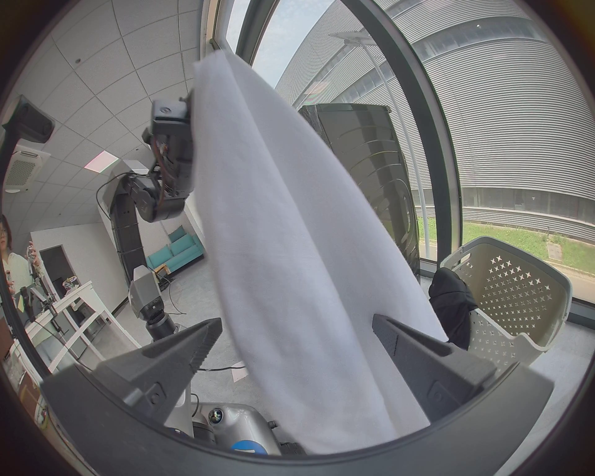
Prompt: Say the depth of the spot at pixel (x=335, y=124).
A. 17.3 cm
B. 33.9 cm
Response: B

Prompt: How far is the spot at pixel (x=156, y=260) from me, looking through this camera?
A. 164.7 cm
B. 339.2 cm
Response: B

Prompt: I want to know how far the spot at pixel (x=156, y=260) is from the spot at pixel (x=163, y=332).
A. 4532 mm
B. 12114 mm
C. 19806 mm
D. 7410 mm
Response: A

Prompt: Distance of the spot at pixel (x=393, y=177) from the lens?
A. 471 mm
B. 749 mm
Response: A

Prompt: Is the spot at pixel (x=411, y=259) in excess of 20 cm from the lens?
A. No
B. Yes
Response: B

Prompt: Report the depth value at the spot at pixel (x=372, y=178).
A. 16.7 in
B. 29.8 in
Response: A

